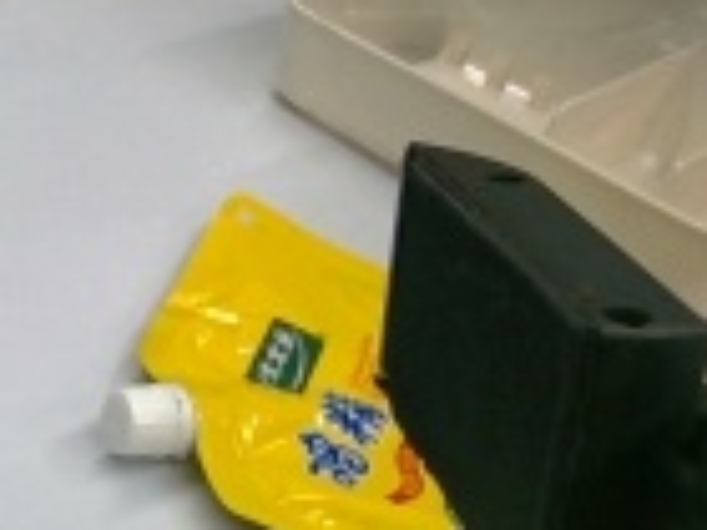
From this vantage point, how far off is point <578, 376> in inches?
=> 3.3 in
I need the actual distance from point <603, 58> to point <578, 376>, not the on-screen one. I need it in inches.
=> 18.7 in
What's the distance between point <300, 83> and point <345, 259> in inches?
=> 4.8 in
